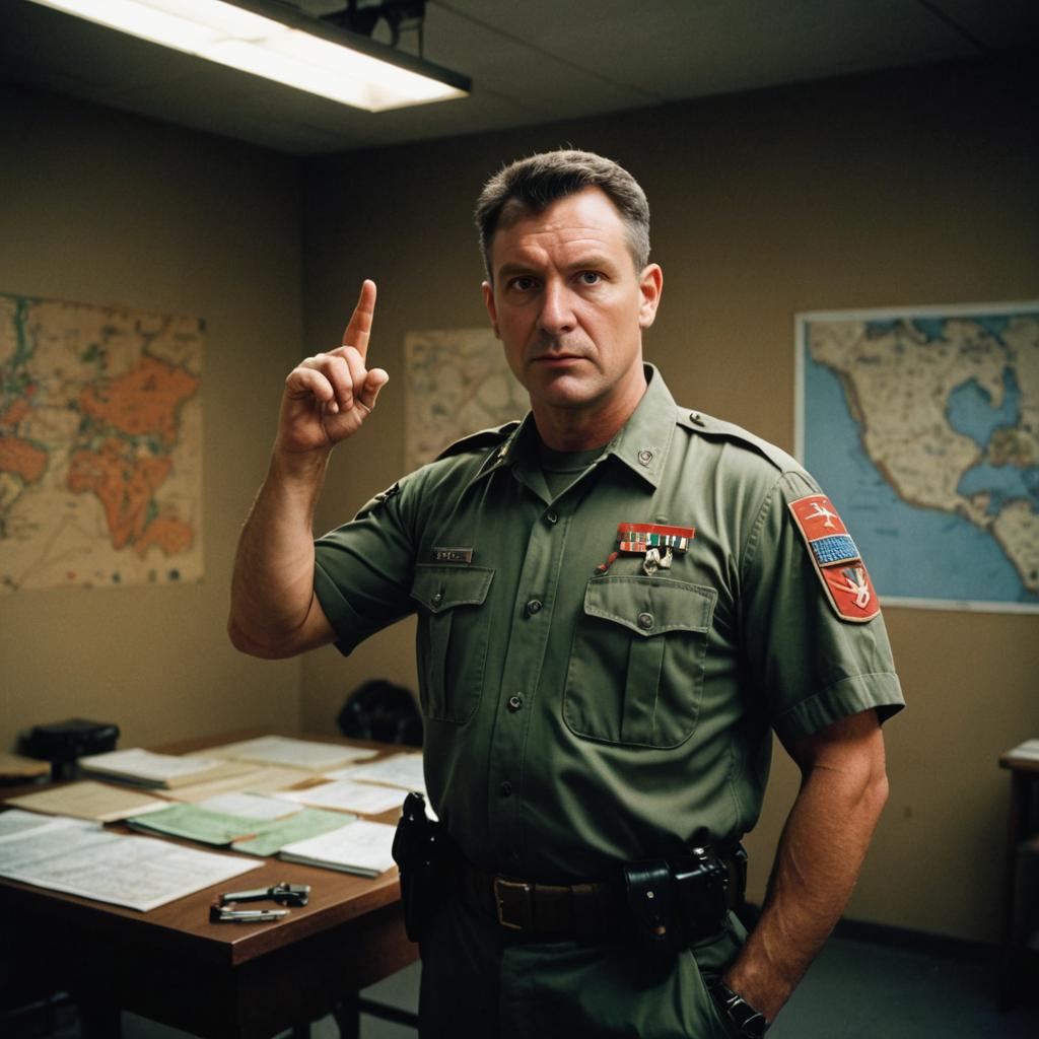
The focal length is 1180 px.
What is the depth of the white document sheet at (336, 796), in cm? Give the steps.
Edge pixels: (288, 791), (397, 808)
Physical span ≈ 26.2 cm
Span in pixels = √((397 − 288)² + (808 − 791)²) = 110 px
Distance from the camera = focal length × physical span / span in pixels = 1180 × 26.2 / 110 = 281.1 cm
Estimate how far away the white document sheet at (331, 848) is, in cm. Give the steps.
Edge pixels: (283, 848), (393, 868)
Physical span ≈ 22.1 cm
Span in pixels = √((393 − 283)² + (868 − 848)²) = 112 px
Distance from the camera = focal length × physical span / span in pixels = 1180 × 22.1 / 112 = 232.8 cm
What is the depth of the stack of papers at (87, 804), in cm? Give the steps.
Edge pixels: (6, 801), (167, 803)
Physical span ≈ 37.5 cm
Span in pixels = √((167 − 6)² + (803 − 801)²) = 161 px
Distance from the camera = focal length × physical span / span in pixels = 1180 × 37.5 / 161 = 274.8 cm
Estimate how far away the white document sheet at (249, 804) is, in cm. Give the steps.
Edge pixels: (198, 802), (298, 811)
Physical span ≈ 23.3 cm
Span in pixels = √((298 − 198)² + (811 − 802)²) = 100 px
Distance from the camera = focal length × physical span / span in pixels = 1180 × 23.3 / 100 = 274.9 cm
